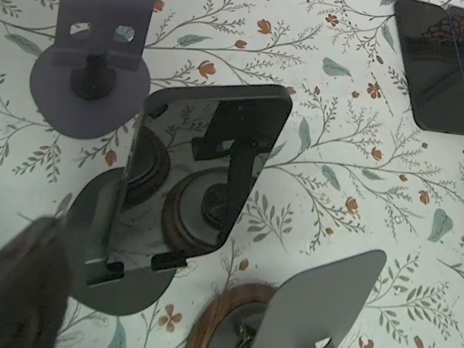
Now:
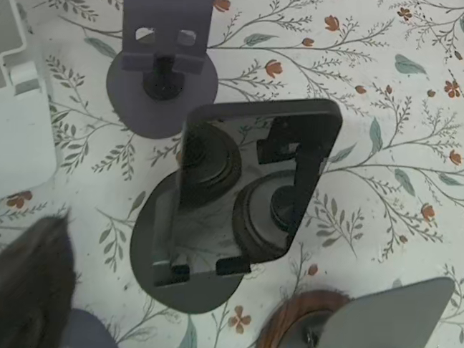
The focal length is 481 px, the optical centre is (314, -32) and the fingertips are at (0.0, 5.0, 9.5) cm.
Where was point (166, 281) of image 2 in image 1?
[100, 279]
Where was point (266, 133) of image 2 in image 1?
[202, 131]
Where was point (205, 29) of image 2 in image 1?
[144, 25]
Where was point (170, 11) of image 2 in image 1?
[110, 5]
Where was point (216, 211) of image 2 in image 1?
[144, 213]
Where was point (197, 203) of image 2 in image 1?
[132, 200]
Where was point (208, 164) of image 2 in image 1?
[141, 162]
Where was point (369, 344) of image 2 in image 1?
[303, 325]
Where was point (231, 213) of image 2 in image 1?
[160, 213]
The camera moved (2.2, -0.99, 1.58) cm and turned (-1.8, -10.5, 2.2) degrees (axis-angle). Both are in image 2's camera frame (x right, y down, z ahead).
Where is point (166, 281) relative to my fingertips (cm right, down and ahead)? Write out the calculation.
Same point in image 1: (100, 279)
Lens distortion: small
With the camera's turn undone = (100, 279) rotated by (1.8, 10.5, -2.2) degrees = (212, 247)
Parallax in x = 212 - 166 = 46 px
Pixels from centre = 212 - 314 = -102 px
Depth = (focal length * move right - pixels from centre * move ahead) / parallax = (481 * 2.2 - (-102) * 1.58) / 46 = (1058.2 - (-161.16)) / 46 = 1219.36 / 46 = 26.5 cm
Right of the camera: about -8.1 cm
Down from the camera: about 16.2 cm
From the fingertips = (right, down, depth) - fingertips = (-8.1, 16.2, 26.5) - (0.0, 5.0, 9.5) = (-8.1, 11.2, 17.0) cm
Between the fingers? no
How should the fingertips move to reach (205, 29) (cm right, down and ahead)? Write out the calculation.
Same point in image 1: (144, 25)
Lens distortion: small
With the camera's turn undone = (144, 25) rotated by (1.8, 10.5, -2.2) degrees = (240, 12)
Parallax in x = 240 - 205 = 35 px
Pixels from centre = 240 - 314 = -74 px
Depth = (focal length * move right - pixels from centre * move ahead) / parallax = (481 * 2.2 - (-74) * 1.58) / 35 = (1058.2 - (-116.92)) / 35 = 1175.12 / 35 = 33.6 cm
Right of the camera: about -7.7 cm
Down from the camera: about 4.0 cm
From the fingertips = (right, down, depth) - fingertips = (-7.7, 4.0, 33.6) - (0.0, 5.0, 9.5) = (-7.7, -1.0, 24.1) cm
Between the fingers? no
